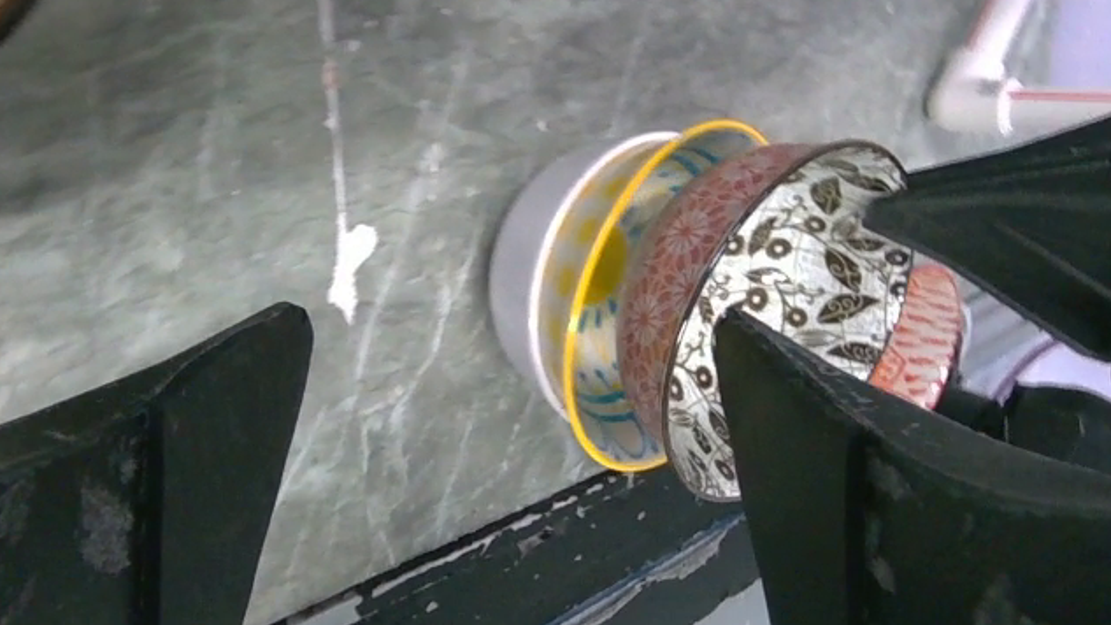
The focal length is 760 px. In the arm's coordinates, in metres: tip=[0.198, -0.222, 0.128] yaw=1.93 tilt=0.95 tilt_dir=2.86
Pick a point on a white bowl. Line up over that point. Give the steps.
White bowl: at (544, 239)
Going straight down, the gripper lands at: (281, 234)
Gap right in the image ≈ 0.063 m
Gap up in the image ≈ -0.001 m
Image right, in the arm's axes = (cos(yaw), sin(yaw)) = (cos(1.93), sin(1.93)) = (-0.352, 0.936)
Image up, in the arm's axes = (-sin(yaw), cos(yaw)) = (-0.936, -0.352)
Move = gap right × image right + gap up × image up = 0.063 × (-0.352, 0.936) + (-0.001) × (-0.936, -0.352) = (-0.021, 0.059) m
New position = tip + move = (0.198, -0.222) + (-0.021, 0.059) = (0.177, -0.163) m
Distance to move = √((-0.021)² + 0.059²) = 0.063 m
Lined up before the move (within 0.02 m)? 0.063 ≥ 0.02, so no
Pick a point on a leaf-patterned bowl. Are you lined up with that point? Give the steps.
Leaf-patterned bowl: at (808, 271)
Going straight down, the gripper lands at: (281, 234)
Gap right in the image ≈ 0.155 m
Gap up in the image ≈ -0.017 m
Image right, in the arm's axes = (cos(yaw), sin(yaw)) = (cos(1.93), sin(1.93)) = (-0.352, 0.936)
Image up, in the arm's axes = (-sin(yaw), cos(yaw)) = (-0.936, -0.352)
Move = gap right × image right + gap up × image up = 0.155 × (-0.352, 0.936) + (-0.017) × (-0.936, -0.352) = (-0.039, 0.151) m
New position = tip + move = (0.198, -0.222) + (-0.039, 0.151) = (0.159, -0.071) m
Distance to move = √((-0.039)² + 0.151²) = 0.156 m
Lined up (within 0.02 m)? 0.156 ≥ 0.02, so no
